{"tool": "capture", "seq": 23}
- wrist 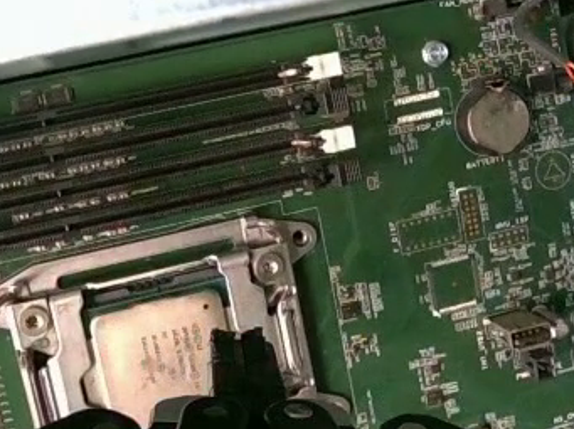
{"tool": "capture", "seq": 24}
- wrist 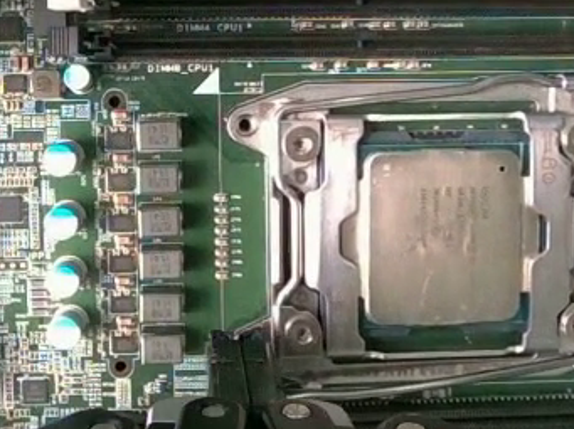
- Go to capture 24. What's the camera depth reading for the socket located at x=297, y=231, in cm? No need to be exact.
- I'd estimate 16 cm.
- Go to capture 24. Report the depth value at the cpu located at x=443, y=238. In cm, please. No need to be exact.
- The camera is 16 cm from the cpu located at x=443, y=238.
